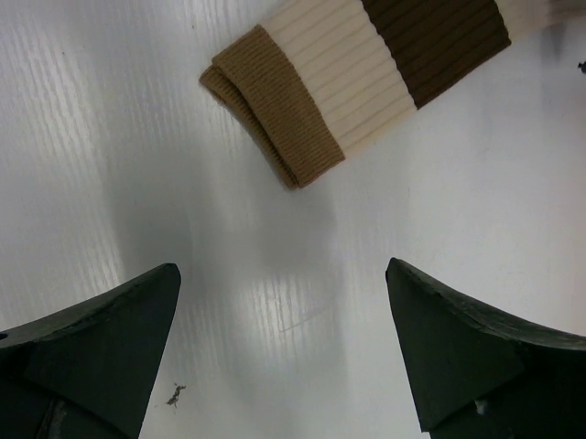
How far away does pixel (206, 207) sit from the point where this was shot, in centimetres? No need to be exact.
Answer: 17 centimetres from the camera.
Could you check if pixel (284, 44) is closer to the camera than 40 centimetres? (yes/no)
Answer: yes
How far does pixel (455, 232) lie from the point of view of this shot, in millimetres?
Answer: The camera is 213 millimetres from pixel (455, 232).
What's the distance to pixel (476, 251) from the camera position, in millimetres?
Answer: I'd say 220 millimetres.
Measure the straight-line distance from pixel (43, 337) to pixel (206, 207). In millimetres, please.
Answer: They're about 104 millimetres apart.
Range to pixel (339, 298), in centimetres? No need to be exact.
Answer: It's about 20 centimetres away.
